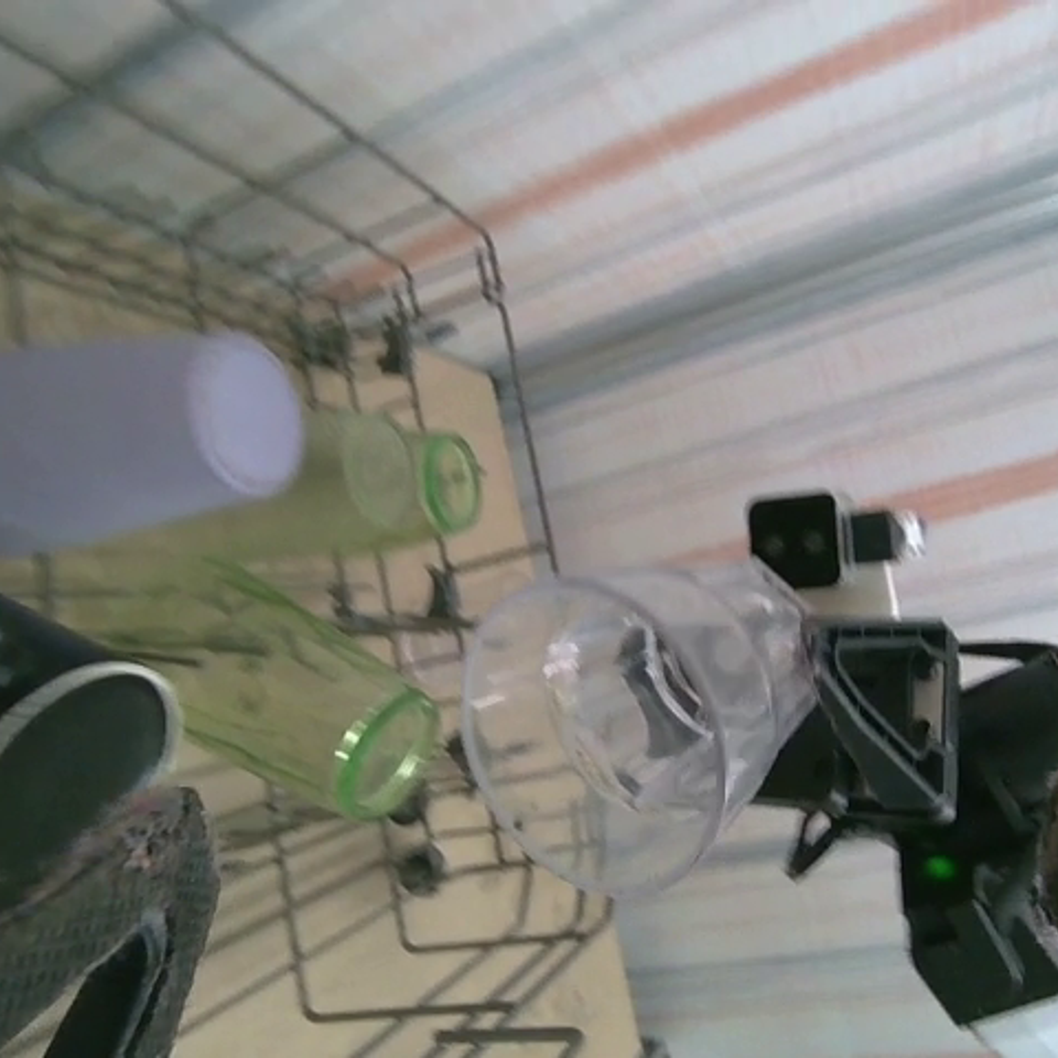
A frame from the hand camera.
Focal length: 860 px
Pick the item nearer the photo's left edge: the black mug or the cup?
the black mug
With columns numbered from the right edge, is the column shift that would bring the black mug to the centre negative or positive?
negative
Sliding the camera sideways to get the rack seen at (87, 263) out of the shot quickest, which way should it move, left or right?
right
